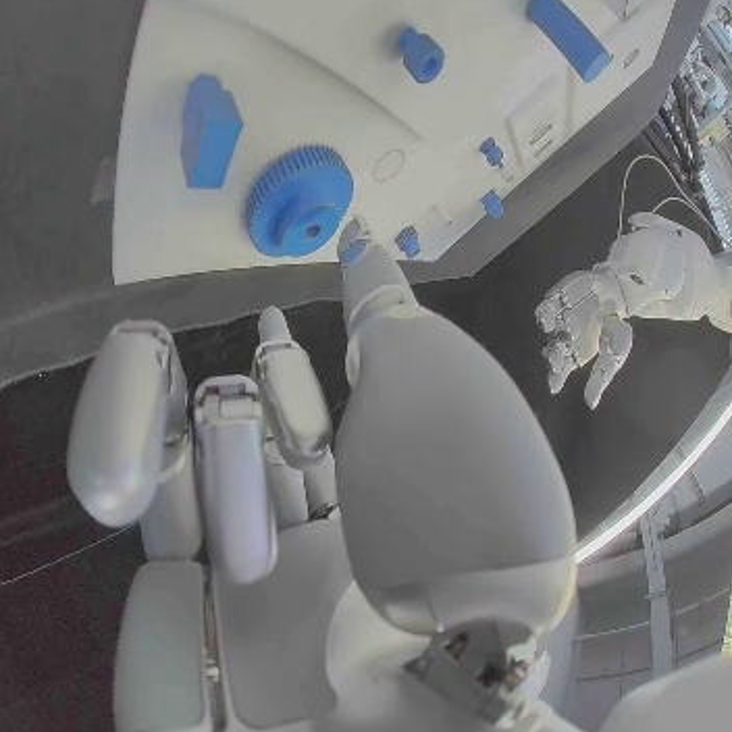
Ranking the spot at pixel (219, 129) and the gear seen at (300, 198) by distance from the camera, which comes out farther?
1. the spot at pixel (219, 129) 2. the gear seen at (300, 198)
2.

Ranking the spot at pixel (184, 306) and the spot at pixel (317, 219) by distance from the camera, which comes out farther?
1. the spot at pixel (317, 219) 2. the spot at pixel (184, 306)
2.

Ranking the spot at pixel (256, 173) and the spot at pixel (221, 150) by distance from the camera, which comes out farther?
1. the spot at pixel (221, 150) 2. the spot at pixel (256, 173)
2.

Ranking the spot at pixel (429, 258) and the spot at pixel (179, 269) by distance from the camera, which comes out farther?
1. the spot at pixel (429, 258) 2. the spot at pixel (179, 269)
1.

